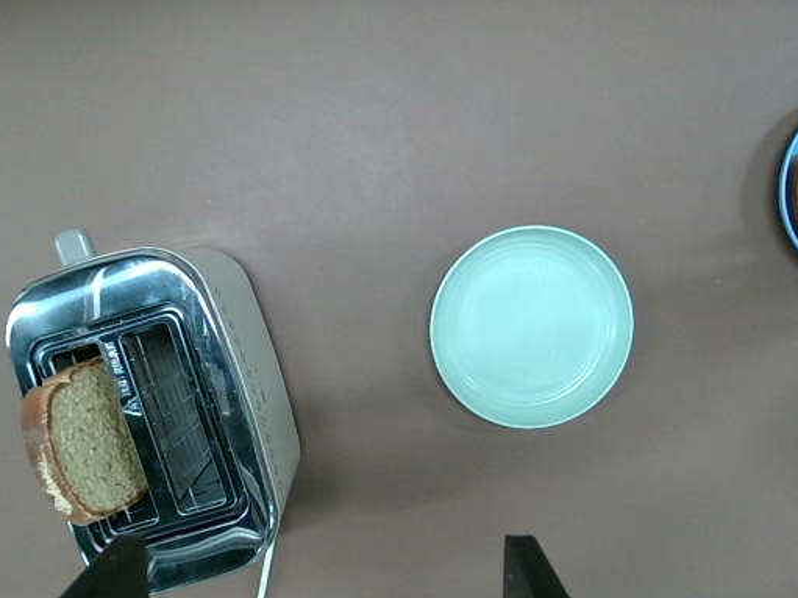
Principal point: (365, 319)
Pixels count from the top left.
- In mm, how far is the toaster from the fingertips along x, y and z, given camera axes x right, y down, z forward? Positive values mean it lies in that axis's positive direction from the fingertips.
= -126, -61, 258
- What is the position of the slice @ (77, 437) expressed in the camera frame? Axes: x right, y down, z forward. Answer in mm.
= -194, 80, 404
